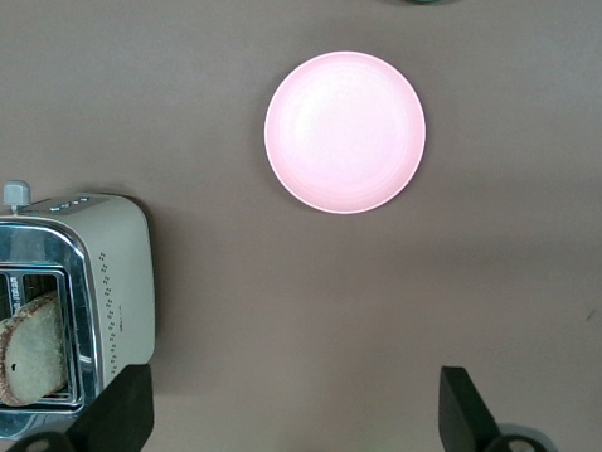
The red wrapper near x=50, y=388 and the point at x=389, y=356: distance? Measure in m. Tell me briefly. This photo doesn't show any red wrapper.
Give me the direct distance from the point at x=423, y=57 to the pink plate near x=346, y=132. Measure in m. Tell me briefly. It's about 0.134 meters.
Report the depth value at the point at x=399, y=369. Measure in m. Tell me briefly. Roughly 0.689 meters.
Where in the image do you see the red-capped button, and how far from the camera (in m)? The camera can't see the red-capped button from here.
